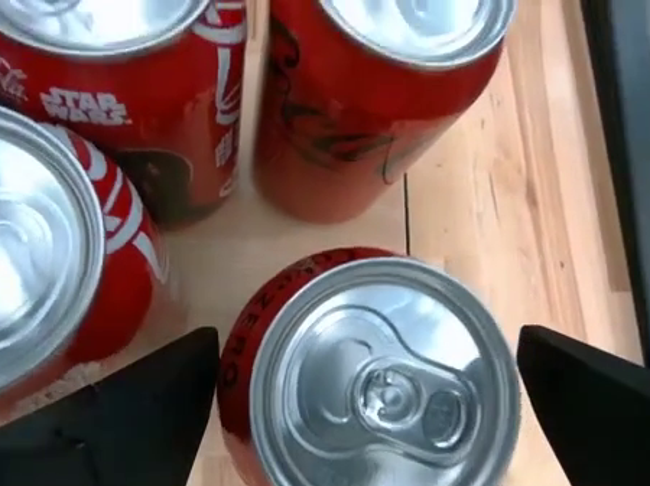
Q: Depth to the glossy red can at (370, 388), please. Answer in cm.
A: 8.6 cm
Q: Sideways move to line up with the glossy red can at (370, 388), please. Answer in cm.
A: Left by 0.3 cm
